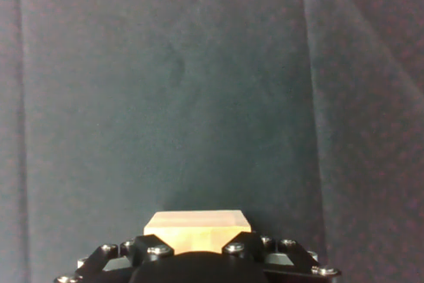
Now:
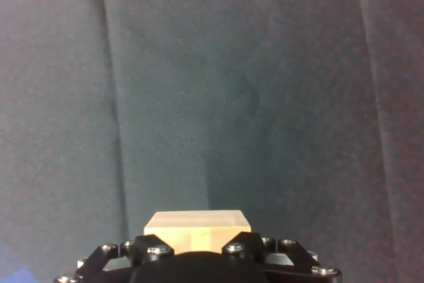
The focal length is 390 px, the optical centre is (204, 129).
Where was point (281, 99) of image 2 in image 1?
[208, 70]
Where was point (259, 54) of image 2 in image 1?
[186, 20]
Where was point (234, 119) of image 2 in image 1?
[154, 91]
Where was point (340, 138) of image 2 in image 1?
[271, 117]
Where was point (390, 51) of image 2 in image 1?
[330, 25]
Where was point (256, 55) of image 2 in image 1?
[183, 21]
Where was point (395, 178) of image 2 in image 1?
[329, 165]
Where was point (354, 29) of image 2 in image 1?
out of view
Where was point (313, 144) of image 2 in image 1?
[241, 122]
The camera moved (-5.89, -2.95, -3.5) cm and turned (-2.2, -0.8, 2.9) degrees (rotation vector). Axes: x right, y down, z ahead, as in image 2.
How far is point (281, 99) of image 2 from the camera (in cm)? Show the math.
In image 1: (208, 70)
Lens distortion: small
Without the rotation = (208, 70) rotated by (2.2, 0.8, -2.9) degrees = (210, 54)
Parallax in x = 210 - 281 = -71 px
Pixels from centre = 210 - 204 = 6 px
Depth = (focal length * move right - pixels from centre * move ahead) / parallax = (390 * (-5.89) - 6 * (-3.5)) / (-71) = (-2297.1 - (-21)) / (-71) = -2276.1 / (-71) = 32.1 cm
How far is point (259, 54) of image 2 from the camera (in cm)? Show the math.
In image 1: (186, 20)
Lens distortion: small
Without the rotation = (186, 20) rotated by (2.2, 0.8, -2.9) degrees = (185, 5)
Parallax in x = 185 - 259 = -74 px
Pixels from centre = 185 - 204 = -19 px
Depth = (focal length * move right - pixels from centre * move ahead) / parallax = (390 * (-5.89) - (-19) * (-3.5)) / (-74) = (-2297.1 - 66.5) / (-74) = -2363.6 / (-74) = 31.9 cm
